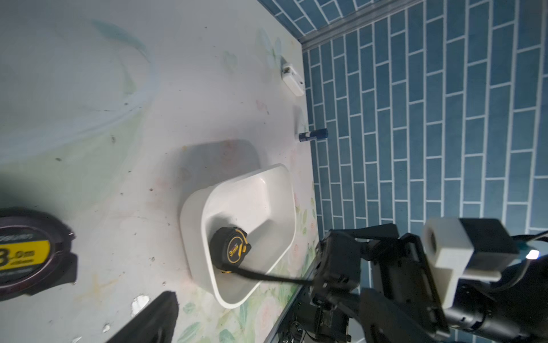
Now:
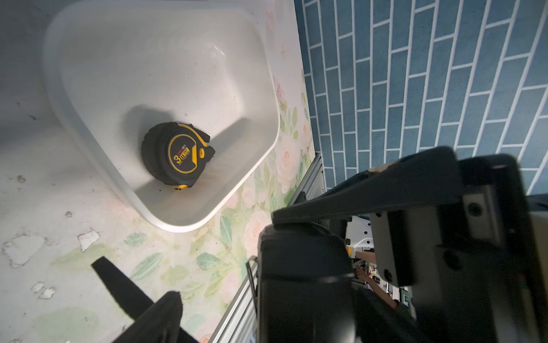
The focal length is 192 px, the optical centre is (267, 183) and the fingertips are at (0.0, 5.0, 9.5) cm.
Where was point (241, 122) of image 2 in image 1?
[267, 222]
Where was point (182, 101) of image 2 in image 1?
[235, 211]
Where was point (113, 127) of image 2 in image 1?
[203, 230]
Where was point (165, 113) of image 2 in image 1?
[225, 219]
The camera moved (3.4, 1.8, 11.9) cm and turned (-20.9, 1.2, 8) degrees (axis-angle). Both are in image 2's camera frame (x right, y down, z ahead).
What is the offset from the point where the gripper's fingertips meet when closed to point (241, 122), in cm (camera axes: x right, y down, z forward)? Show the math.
Match in image 1: (267, 222)
Lens distortion: small, but non-square pixels can throw off triangulation
Depth by eye ≈ 31.7 cm
Right of the camera ≈ -4.3 cm
Down from the camera ≈ -9.4 cm
From the fingertips = (right, down, depth) - fingertips = (-4.3, -9.4, 31.7) - (0.0, 5.0, 9.5) = (-4.3, -14.4, 22.2) cm
Between the fingers? no
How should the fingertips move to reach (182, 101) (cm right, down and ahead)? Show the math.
Match in image 1: (235, 211)
Lens distortion: small
Without the rotation = (235, 211) rotated by (20.9, -1.2, -8) degrees = (230, 145)
Disparity in x = 230 - 182 = 48 px
Pixels from centre = 230 - 267 = -37 px
Depth = (focal length × move right - pixels from centre × move ahead) / disparity = (192 × 3.4 - (-37) × 11.9) / 48 = (652.8 - (-440.3)) / 48 = 1093.1 / 48 = 22.8 cm
Right of the camera ≈ -10.1 cm
Down from the camera ≈ -9.0 cm
From the fingertips = (right, down, depth) - fingertips = (-10.1, -9.0, 22.8) - (0.0, 5.0, 9.5) = (-10.1, -14.0, 13.3) cm
Between the fingers? no
